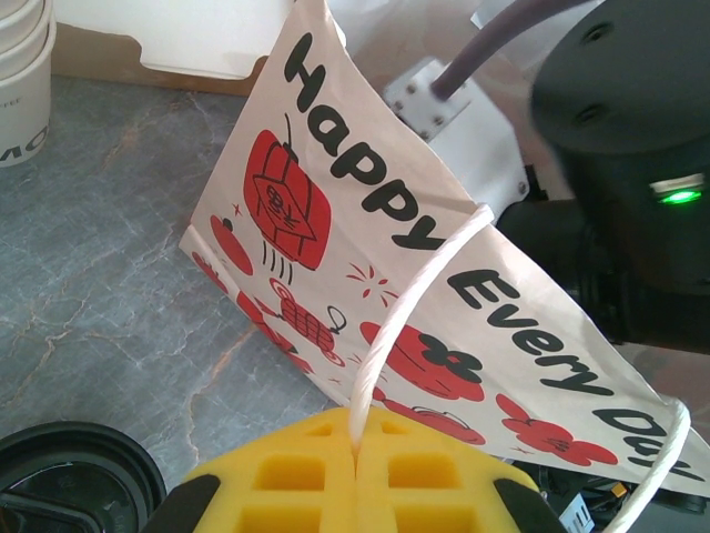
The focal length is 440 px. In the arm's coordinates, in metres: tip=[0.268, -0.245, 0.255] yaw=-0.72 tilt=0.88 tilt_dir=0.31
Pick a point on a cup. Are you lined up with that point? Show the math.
Cup: at (26, 91)
Spot straight below the gripper: (172, 402)
Error right in the image ≈ -0.095 m
Error up in the image ≈ 0.151 m
Image right, in the arm's axes = (cos(yaw), sin(yaw)) = (cos(-0.72), sin(-0.72)) = (0.752, -0.659)
Image up, in the arm's axes = (-sin(yaw), cos(yaw)) = (0.659, 0.752)
Move = error right × image right + error up × image up = -0.095 × (0.752, -0.659) + 0.151 × (0.659, 0.752) = (0.028, 0.176) m
Goal = tip + move = (0.268, -0.245) + (0.028, 0.176) = (0.296, -0.069) m
Distance to move = √(0.028² + 0.176²) = 0.178 m
Lined up (within 0.02 m)? 0.178 ≥ 0.02, so no
